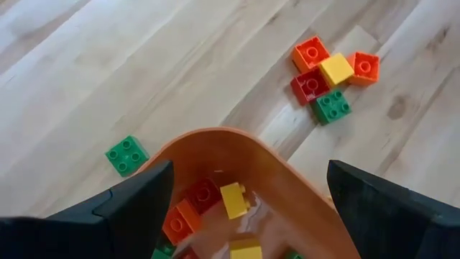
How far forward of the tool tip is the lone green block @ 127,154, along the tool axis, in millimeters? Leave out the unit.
122
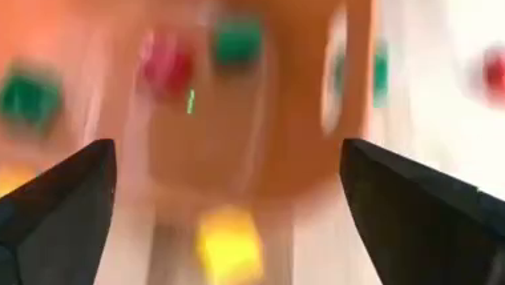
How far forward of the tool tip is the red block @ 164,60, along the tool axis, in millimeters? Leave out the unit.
194
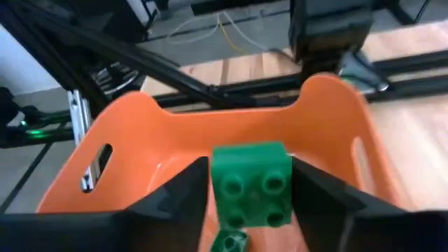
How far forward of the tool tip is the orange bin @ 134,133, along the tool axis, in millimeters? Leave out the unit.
170
